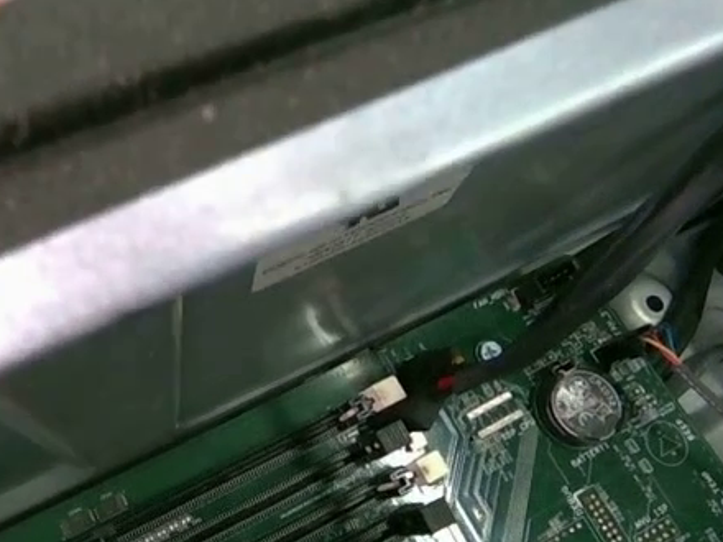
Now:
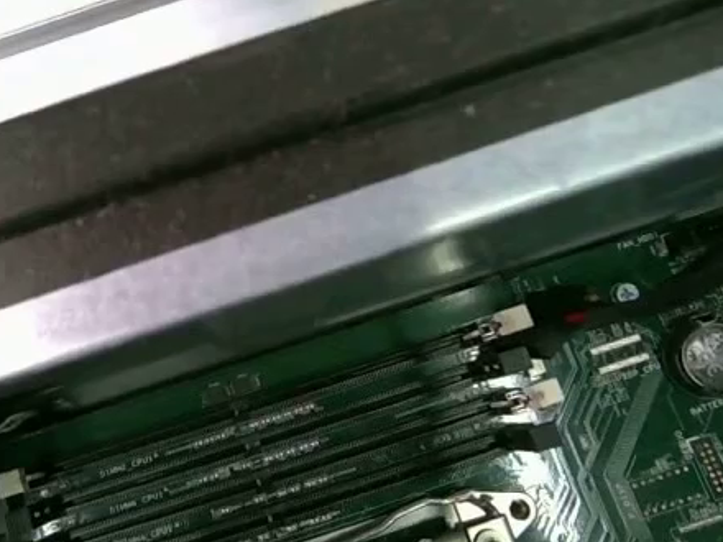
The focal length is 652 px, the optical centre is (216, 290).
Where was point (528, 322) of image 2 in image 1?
[400, 394]
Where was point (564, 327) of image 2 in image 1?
[436, 394]
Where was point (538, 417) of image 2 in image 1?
[427, 495]
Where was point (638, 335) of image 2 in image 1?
[508, 393]
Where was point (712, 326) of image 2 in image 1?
[573, 373]
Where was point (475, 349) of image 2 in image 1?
[353, 429]
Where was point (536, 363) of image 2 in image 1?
[415, 437]
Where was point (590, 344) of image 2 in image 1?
[465, 408]
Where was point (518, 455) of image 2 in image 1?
[414, 540]
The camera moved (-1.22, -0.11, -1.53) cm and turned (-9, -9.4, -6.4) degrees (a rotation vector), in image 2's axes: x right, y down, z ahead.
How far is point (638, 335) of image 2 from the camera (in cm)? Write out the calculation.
Match in image 1: (508, 393)
Lens distortion: small
Without the rotation = (508, 393) rotated by (9, 9.4, 6.4) degrees = (632, 335)
Shift in x = 632 − 638 = -6 px, too small to triangulate
Depth by eye ≈ 18.7 cm
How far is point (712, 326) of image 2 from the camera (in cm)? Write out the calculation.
Match in image 1: (573, 373)
Lens distortion: too large to triangulate
Depth by eye ≈ 18.1 cm
